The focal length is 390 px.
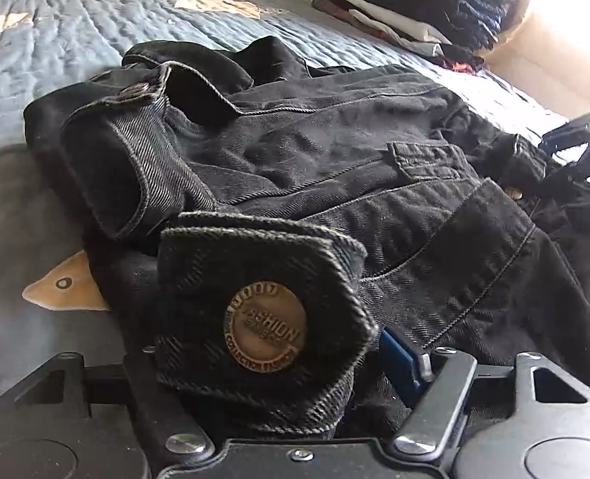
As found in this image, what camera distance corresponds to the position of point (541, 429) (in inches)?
2.24

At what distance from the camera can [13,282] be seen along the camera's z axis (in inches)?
6.33

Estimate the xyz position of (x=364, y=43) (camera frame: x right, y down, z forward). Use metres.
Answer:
(0.142, -0.404, 0.724)

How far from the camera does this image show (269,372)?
7.8cm

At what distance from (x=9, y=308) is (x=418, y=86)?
435 millimetres

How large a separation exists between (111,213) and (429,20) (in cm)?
84.4

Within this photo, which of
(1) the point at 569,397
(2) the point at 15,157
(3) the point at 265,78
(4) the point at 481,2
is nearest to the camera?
(1) the point at 569,397

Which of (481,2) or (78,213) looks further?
(481,2)

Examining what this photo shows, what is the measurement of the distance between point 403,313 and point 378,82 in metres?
0.286

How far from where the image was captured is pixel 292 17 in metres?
0.756

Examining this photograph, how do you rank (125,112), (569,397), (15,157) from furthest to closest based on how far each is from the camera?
(15,157)
(125,112)
(569,397)

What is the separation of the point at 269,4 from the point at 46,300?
0.903 metres

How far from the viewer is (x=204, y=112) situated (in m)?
0.252

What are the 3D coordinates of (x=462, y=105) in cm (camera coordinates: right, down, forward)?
(20.3, -16.3, 42.3)

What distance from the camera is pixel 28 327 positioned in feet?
0.485

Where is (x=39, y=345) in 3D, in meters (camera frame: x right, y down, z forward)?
(-0.115, 0.048, 0.144)

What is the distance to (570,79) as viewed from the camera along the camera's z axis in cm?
121.2

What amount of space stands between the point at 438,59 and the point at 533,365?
83.5 cm

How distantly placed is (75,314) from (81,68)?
32.4cm

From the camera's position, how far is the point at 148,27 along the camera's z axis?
1.671 feet

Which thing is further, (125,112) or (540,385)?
(125,112)

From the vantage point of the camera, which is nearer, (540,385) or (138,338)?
(540,385)

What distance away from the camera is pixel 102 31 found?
0.467 m
